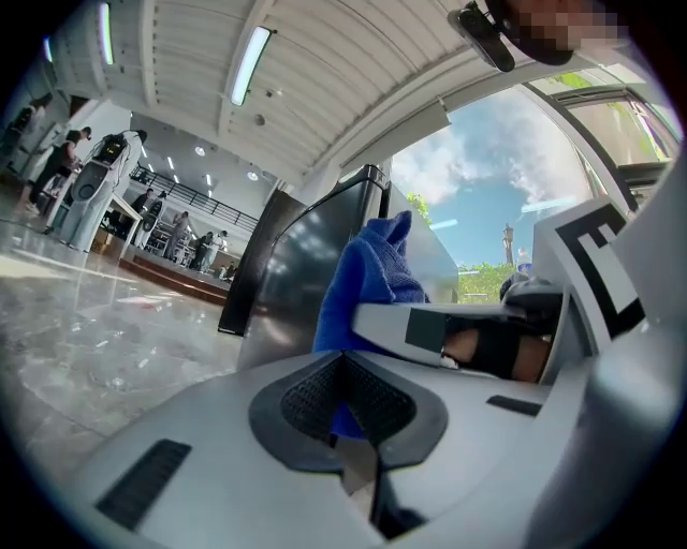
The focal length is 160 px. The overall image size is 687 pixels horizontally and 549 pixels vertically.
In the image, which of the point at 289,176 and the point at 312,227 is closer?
the point at 312,227

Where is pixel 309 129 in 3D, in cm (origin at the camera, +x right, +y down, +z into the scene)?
(-55.8, -237.1, 215.2)

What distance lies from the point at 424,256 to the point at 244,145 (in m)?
3.889

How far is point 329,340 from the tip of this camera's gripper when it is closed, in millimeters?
24

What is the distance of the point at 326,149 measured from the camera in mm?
2514

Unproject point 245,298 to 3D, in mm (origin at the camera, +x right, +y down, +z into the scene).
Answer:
(-630, 175, 944)

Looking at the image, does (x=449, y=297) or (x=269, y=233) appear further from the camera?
(x=269, y=233)

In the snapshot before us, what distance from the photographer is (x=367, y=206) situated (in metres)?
0.173

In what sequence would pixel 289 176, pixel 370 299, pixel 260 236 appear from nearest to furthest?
1. pixel 370 299
2. pixel 260 236
3. pixel 289 176

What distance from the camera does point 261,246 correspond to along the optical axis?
3.359 feet

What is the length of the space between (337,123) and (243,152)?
6.303 feet

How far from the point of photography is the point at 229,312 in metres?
0.874

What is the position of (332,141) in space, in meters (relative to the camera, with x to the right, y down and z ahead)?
(-0.190, -2.244, 2.335)

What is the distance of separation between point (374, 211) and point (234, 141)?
390.1 cm

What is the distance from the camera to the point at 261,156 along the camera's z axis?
265.9 cm

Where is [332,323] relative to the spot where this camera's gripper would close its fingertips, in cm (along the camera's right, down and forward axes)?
(-1.7, -1.2, 1.7)

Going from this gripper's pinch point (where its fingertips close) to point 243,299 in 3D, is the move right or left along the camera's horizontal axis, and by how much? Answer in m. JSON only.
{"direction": "left", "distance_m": 0.649}

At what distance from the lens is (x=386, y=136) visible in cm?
172.6

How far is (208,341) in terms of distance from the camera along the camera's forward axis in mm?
614

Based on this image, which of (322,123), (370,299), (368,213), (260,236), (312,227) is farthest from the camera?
(322,123)

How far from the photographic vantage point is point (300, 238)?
0.277 metres

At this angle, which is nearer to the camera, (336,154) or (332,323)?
(332,323)

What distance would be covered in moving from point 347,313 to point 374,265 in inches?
1.72

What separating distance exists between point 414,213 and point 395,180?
1.657m

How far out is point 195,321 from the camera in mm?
807

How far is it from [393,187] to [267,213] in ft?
3.566

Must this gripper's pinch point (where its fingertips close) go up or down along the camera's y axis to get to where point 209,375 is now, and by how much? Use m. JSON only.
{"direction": "down", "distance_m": 0.273}
